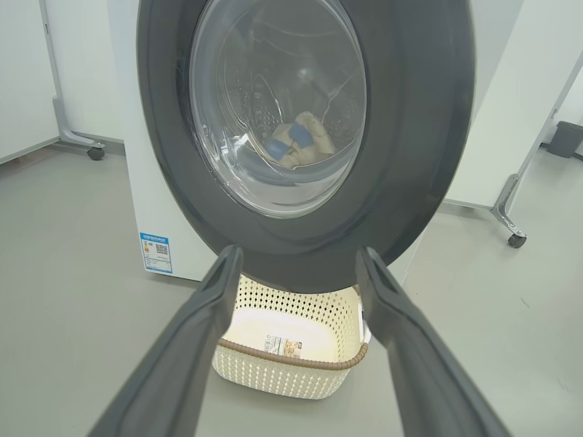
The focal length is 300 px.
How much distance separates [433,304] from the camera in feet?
2.510

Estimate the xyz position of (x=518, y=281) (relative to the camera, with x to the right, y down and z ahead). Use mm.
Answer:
(719, 200, 906)

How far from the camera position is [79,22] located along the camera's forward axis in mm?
1008

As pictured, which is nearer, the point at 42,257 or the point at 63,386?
the point at 63,386

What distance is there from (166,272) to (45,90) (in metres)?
0.969

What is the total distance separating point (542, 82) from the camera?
37.31 inches

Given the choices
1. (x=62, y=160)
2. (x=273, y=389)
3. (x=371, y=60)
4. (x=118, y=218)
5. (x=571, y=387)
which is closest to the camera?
(x=371, y=60)

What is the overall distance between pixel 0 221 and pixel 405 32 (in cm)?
110.0

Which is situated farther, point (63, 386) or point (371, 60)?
point (63, 386)

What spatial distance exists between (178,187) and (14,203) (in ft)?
2.559

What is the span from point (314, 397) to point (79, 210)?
87.7cm

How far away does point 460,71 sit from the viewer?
20.3 centimetres

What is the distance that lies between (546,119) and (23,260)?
5.464 ft

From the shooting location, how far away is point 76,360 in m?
0.526

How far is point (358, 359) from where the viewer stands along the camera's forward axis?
1.409 feet

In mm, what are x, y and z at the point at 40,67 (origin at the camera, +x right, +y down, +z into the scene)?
(-912, -550, 1036)

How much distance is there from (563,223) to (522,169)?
515mm

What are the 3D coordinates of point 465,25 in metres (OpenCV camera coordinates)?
(0.119, -0.133, 0.192)

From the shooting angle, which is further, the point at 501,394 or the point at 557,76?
the point at 557,76

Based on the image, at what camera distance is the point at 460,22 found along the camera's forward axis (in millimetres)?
192

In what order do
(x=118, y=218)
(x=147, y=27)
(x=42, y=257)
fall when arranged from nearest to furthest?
(x=147, y=27)
(x=42, y=257)
(x=118, y=218)

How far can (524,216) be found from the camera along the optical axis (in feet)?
4.412

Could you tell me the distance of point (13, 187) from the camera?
97.1 cm
